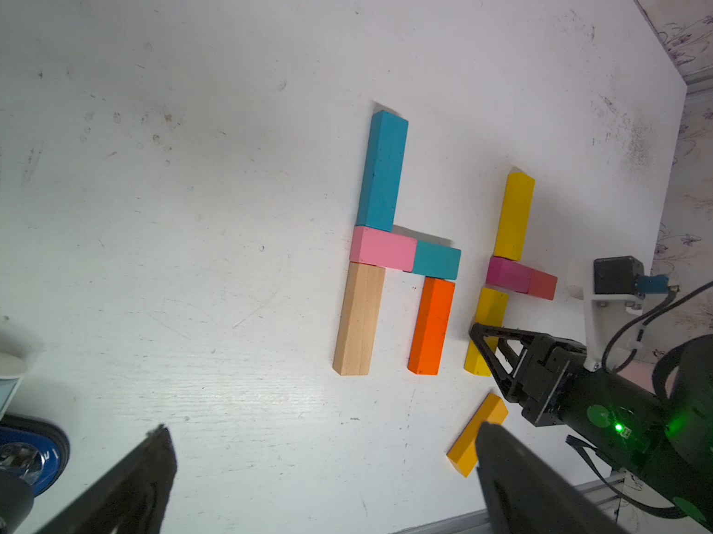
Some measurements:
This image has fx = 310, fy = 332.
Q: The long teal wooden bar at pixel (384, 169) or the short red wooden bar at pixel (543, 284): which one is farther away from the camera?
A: the short red wooden bar
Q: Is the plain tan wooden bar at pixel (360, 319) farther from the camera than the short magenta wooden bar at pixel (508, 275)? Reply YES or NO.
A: NO
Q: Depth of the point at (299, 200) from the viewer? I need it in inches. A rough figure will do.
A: 9 in
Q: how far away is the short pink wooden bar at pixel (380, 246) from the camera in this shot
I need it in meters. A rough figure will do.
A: 0.26 m
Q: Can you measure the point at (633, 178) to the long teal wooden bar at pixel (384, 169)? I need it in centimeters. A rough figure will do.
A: 51 cm
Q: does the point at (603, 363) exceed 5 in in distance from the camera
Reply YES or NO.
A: YES
